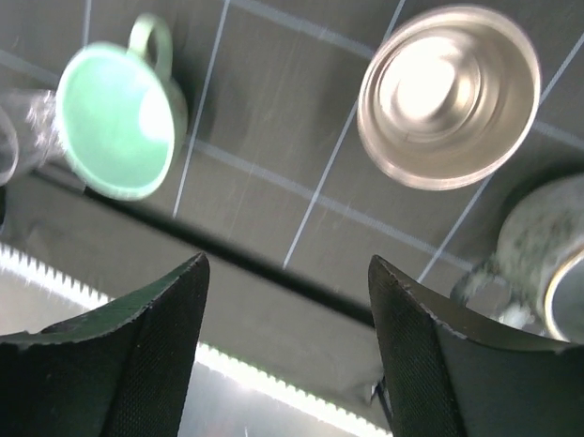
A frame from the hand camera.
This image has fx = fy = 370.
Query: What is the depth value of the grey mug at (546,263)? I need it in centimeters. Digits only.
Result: 18.3
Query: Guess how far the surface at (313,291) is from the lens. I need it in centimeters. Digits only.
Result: 32.3
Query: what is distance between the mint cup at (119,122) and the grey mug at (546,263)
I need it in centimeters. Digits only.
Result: 29.3
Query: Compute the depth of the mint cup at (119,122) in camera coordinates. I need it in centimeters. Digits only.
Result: 27.9
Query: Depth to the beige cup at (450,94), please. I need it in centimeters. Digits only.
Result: 23.6
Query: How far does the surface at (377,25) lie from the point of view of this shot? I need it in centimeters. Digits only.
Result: 23.2
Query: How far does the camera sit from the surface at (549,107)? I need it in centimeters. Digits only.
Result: 22.5
